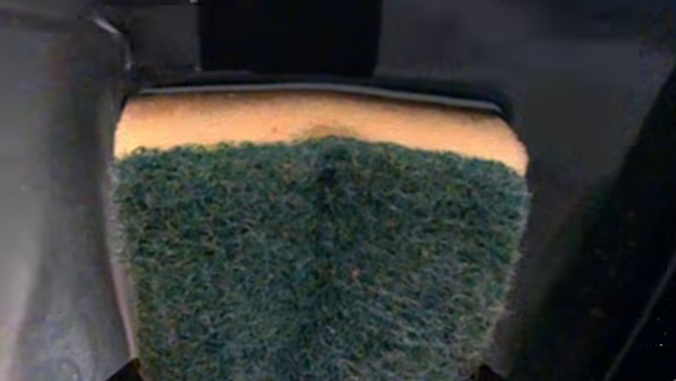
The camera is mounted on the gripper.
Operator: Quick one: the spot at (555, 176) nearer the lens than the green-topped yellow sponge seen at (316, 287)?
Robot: no
